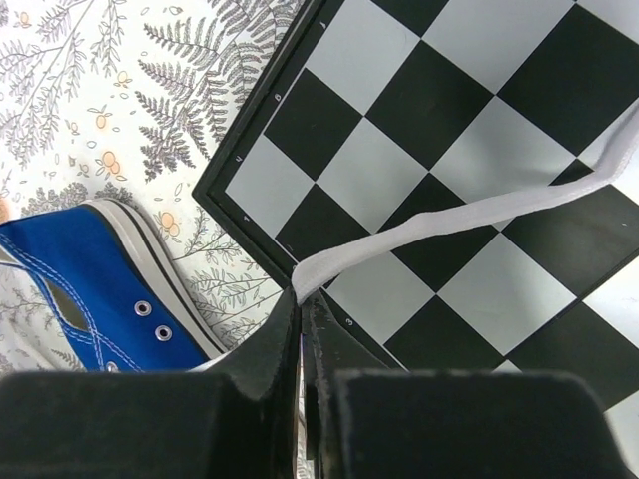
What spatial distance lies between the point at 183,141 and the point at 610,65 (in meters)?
0.202

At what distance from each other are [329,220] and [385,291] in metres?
0.040

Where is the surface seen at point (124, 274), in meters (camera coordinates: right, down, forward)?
(-0.107, 0.019, 0.233)

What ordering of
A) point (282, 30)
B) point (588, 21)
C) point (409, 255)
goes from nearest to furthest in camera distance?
point (588, 21) → point (409, 255) → point (282, 30)

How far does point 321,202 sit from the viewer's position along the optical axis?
195 mm

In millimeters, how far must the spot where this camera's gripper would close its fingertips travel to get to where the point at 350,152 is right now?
70

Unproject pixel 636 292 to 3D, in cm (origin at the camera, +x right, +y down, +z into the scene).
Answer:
(10.9, 1.8, 15.1)

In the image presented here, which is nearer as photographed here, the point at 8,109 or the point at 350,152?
the point at 350,152

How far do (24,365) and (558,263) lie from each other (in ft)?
1.341

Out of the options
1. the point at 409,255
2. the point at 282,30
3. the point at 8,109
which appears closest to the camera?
the point at 409,255

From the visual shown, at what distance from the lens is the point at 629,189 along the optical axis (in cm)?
14.6

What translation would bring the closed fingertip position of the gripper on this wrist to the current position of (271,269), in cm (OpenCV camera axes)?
(-1.8, -0.5, 6.1)

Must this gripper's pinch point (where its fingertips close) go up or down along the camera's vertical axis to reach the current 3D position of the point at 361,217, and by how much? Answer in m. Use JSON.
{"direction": "up", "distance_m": 0.030}

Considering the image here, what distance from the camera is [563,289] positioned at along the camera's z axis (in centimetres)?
16.0

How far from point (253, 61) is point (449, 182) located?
12.0cm

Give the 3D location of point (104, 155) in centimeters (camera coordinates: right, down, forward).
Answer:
(-14.0, -5.5, 27.6)

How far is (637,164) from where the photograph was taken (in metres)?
0.144

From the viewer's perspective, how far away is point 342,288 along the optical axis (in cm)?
19.8

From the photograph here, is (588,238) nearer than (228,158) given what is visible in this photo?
Yes

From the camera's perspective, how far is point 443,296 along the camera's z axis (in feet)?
0.588

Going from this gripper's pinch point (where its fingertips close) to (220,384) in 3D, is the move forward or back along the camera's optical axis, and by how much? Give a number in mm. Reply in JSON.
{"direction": "back", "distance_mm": 115}

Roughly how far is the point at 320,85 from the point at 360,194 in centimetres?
5.0

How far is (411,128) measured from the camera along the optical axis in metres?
0.173

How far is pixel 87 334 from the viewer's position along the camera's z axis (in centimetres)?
22.1

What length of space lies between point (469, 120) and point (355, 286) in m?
0.083

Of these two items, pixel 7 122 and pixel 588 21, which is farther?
pixel 7 122

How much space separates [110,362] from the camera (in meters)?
0.219
